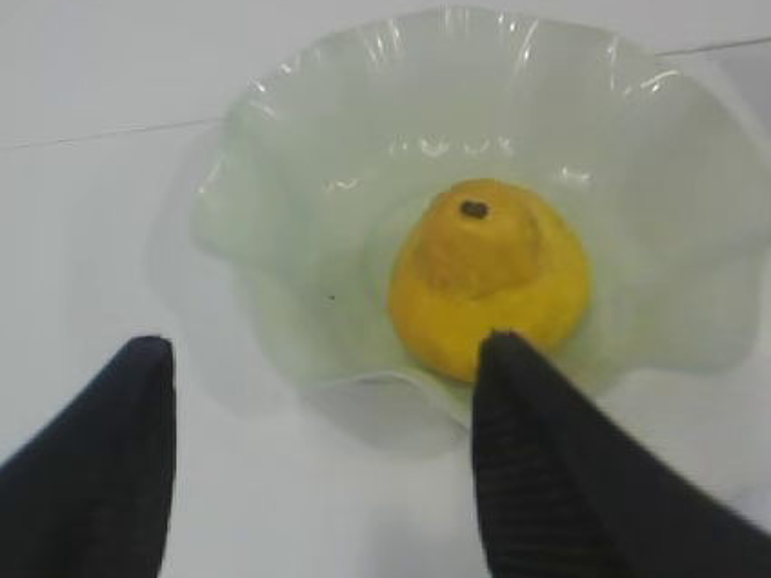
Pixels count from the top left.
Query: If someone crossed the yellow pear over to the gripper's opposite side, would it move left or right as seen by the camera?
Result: left
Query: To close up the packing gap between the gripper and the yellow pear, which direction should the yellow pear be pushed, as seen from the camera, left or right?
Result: left
